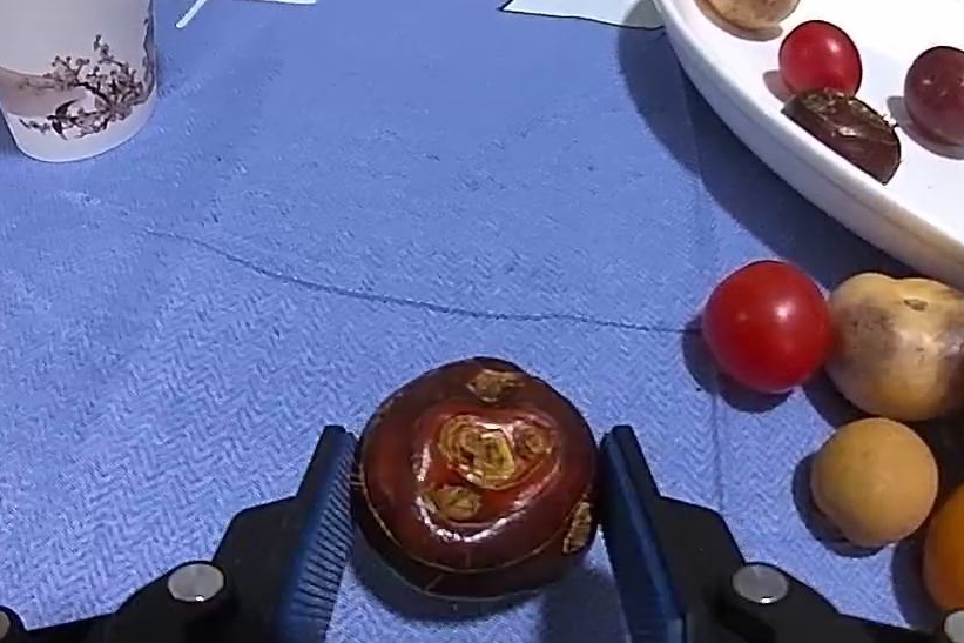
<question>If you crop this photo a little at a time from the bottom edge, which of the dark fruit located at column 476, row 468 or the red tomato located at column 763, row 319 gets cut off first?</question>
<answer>The dark fruit</answer>
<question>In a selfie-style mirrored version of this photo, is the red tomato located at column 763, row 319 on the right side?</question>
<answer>No</answer>
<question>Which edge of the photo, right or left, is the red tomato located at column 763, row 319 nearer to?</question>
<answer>Right</answer>
